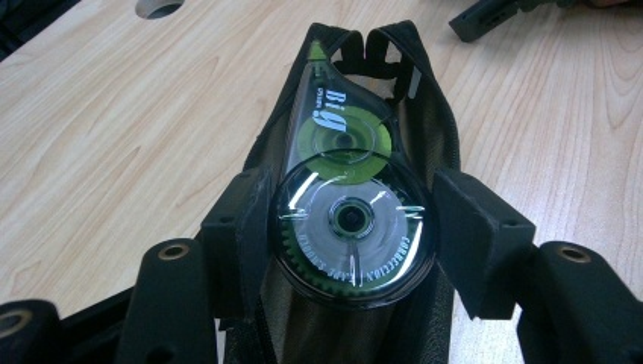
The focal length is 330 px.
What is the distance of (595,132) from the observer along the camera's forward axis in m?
0.208

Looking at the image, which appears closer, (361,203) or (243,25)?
(361,203)

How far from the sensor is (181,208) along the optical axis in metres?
0.208

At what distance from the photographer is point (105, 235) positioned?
0.669ft

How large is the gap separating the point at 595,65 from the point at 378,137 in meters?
0.225

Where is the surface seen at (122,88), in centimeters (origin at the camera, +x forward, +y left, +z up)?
(26.7, 16.3, 7.6)

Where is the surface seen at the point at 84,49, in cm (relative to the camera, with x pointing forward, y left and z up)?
(29.7, 21.6, 12.1)

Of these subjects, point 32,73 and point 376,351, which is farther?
point 32,73

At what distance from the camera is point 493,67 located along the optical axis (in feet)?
0.793

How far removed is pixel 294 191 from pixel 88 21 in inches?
13.71

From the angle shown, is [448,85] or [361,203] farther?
[448,85]

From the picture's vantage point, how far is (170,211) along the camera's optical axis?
20.8 centimetres

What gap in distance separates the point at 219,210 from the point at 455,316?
0.459 ft

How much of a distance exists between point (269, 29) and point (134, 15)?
0.462ft

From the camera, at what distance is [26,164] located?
0.238 metres

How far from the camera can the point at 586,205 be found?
0.610ft

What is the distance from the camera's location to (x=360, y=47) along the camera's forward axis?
7.69 inches

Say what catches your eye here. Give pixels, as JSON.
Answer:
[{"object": "long black mesh pencil pouch", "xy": [428, 129]}]
